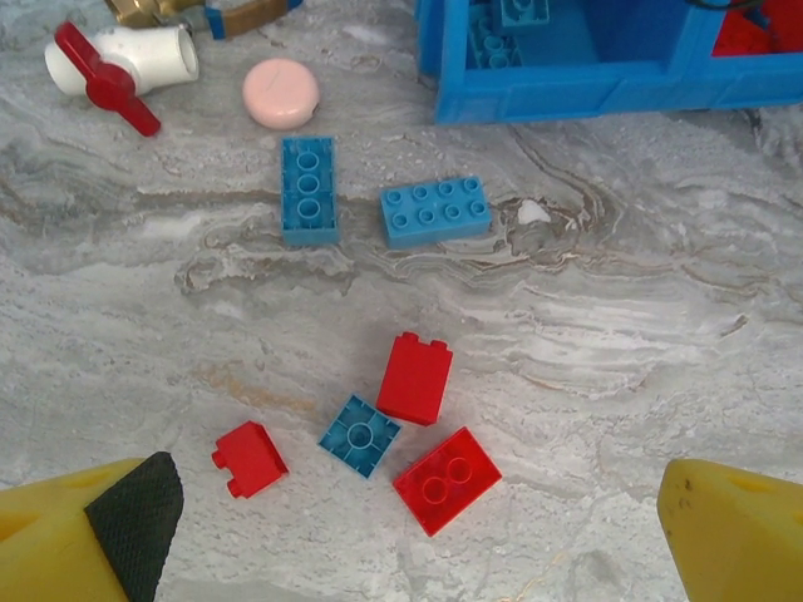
Q: If the screen darkens row by row starting at the bottom, which of the red lego at [456, 473] or the red handle goes dark first?
A: the red lego
Q: If motion from the red lego at [456, 473]'s position to the red handle's position continued one more equal step, would it end up to the right or left of the red handle?
A: left
Q: Which is horizontally closer to the left edge of the image, the red lego at [456, 473] or the red handle?
A: the red handle
Q: Which of the red handle or the red lego at [456, 473] sits with a smaller gap to the image's upper border?
A: the red handle
